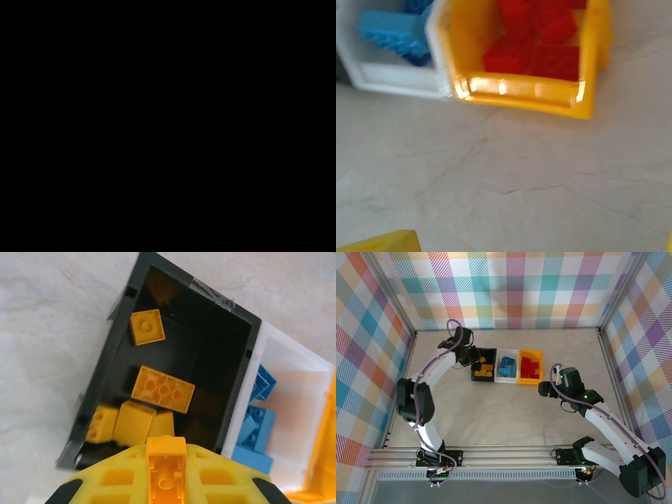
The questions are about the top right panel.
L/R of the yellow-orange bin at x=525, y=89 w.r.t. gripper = left
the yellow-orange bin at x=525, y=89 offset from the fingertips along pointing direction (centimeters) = 15.1
